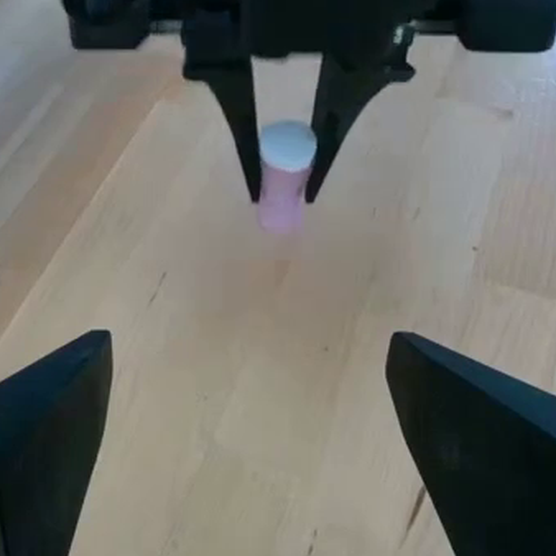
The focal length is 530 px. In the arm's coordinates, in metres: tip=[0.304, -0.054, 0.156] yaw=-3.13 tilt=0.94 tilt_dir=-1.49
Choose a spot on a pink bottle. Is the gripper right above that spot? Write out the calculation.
Pink bottle: pixel (288, 137)
Spot straight below the gripper: (258, 510)
Gap right in the image ≈ 0.024 m
Gap up in the image ≈ 0.143 m
Image right, in the arm's axes = (cos(yaw), sin(yaw)) = (cos(-3.13), sin(-3.13)) = (-1.000, -0.012)
Image up, in the arm's axes = (-sin(yaw), cos(yaw)) = (0.012, -1.000)
Move = gap right × image right + gap up × image up = 0.024 × (-1.000, -0.012) + 0.143 × (0.012, -1.000) = (-0.022, -0.143) m
Target = tip + move = (0.304, -0.054) + (-0.022, -0.143) = (0.282, -0.197) m
Distance to move = √((-0.022)² + (-0.143)²) = 0.145 m
Lined up (within 0.02 m)? 0.145 ≥ 0.02, so no
